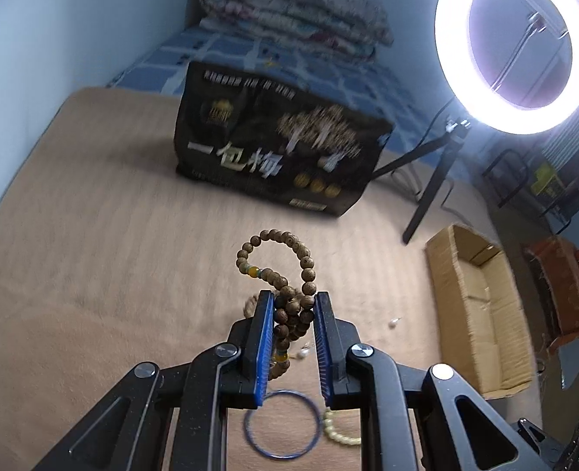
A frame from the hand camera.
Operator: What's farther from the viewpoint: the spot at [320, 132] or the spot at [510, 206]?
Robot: spot at [510, 206]
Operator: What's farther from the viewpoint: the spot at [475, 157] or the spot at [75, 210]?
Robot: spot at [475, 157]
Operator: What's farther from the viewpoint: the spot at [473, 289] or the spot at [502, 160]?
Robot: spot at [502, 160]
